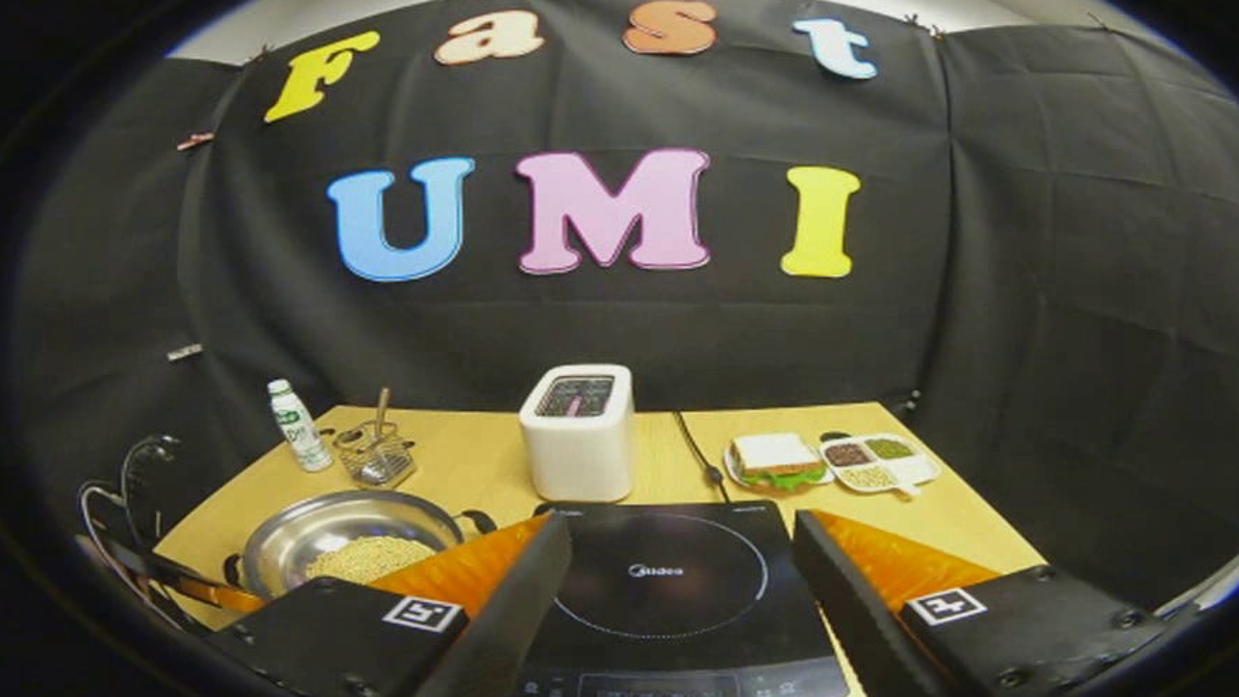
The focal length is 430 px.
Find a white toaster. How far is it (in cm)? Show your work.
Position in the image: (576, 413)
Edge pixels: (523, 432), (632, 432)
Span in the image = 632 - 523 = 109 px
True span: about 13.0 cm
Distance from the camera = focal length * true span / span in the image = 430 * 13.0 / 109 = 51.3 cm
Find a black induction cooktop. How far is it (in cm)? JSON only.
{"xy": [682, 634], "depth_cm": 27.3}
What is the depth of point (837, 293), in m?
0.843
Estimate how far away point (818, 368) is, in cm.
91.8
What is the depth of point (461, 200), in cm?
69.0
